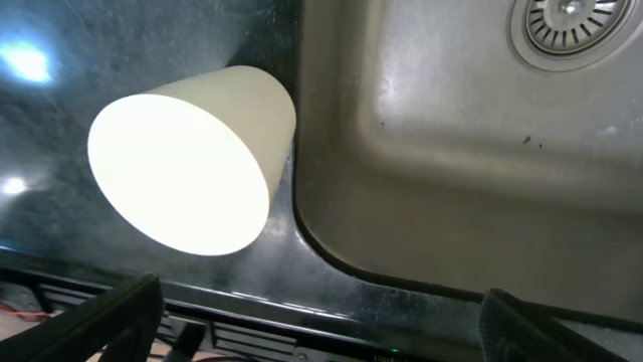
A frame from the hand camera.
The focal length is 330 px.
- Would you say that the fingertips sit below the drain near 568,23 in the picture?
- Yes
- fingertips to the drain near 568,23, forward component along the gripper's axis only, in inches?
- Roughly 10.8in
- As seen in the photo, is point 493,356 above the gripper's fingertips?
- No
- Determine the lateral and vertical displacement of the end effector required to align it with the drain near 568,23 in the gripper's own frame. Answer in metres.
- Right by 0.226m, then up by 0.064m
